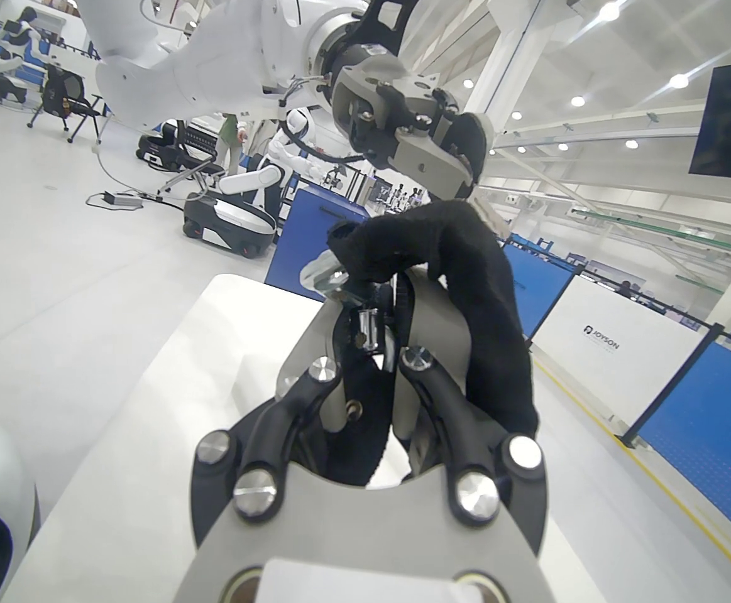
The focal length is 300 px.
Q: please estimate depth for the spot at pixel 647,490
A. 16.4 feet
B. 26.6 feet
C. 10.2 feet
D. 6.3 feet
A: D
Q: is the camera less than 7 feet away from the spot at pixel 652,124
A. Yes
B. No
A: B
Q: I need to know which of the spot at pixel 417,179 and the spot at pixel 114,314 is farther from the camera.
A. the spot at pixel 114,314
B. the spot at pixel 417,179
A: A
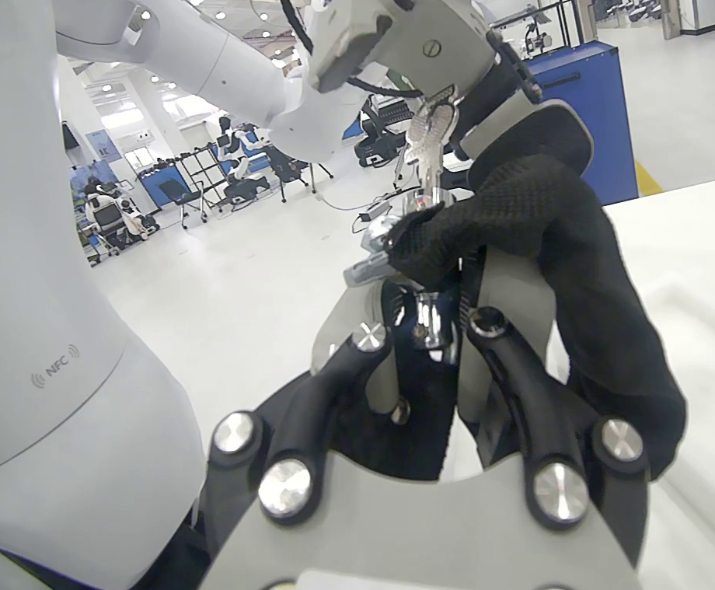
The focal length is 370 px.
Q: please estimate depth for the spot at pixel 660,115
A. 7.6 feet
B. 15.3 feet
A: A
Q: is the camera less than 0.56 feet away from the spot at pixel 308,441
A. Yes
B. No
A: A
Q: I need to know which of the spot at pixel 40,194 and the spot at pixel 539,175 is farther from the camera.
A. the spot at pixel 40,194
B. the spot at pixel 539,175
A: A
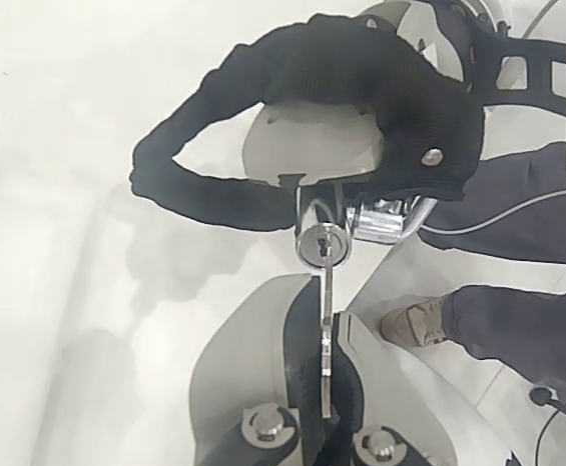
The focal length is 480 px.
Q: please estimate depth for the spot at pixel 78,248
A. 1.3 feet
B. 2.1 feet
C. 0.8 feet
D. 3.3 feet
A: A
Q: is the camera less than 0.12 feet away from the spot at pixel 410,441
A. No
B. Yes
A: A
Q: I need to know which of the spot at pixel 63,57 and the spot at pixel 360,330 is farther from the camera.
A. the spot at pixel 360,330
B. the spot at pixel 63,57
A: B
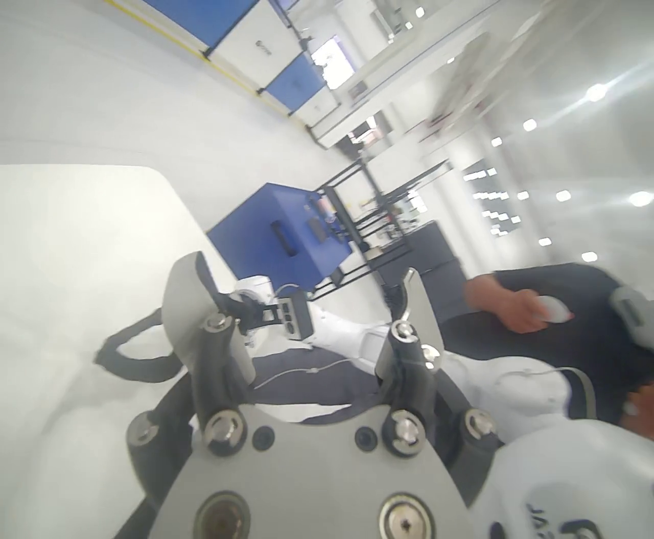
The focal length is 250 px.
Q: please estimate depth for the spot at pixel 551,397
A. 1.1 feet
B. 0.7 feet
A: A
Q: is the camera less than 10 feet away from the spot at pixel 537,225
A. Yes
B. No
A: B
Q: I need to know which of the spot at pixel 483,150 and the spot at pixel 266,164 is farther from the camera.
A. the spot at pixel 483,150
B. the spot at pixel 266,164
A: A
